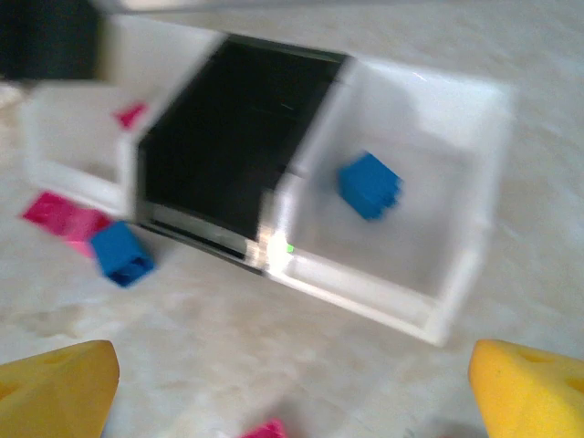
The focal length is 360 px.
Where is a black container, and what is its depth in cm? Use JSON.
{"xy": [220, 150], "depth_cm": 34.8}
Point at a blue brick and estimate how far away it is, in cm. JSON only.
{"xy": [122, 259], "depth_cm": 26.9}
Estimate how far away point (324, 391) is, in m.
0.24
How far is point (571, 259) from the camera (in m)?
0.26
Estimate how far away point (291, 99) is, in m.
0.34
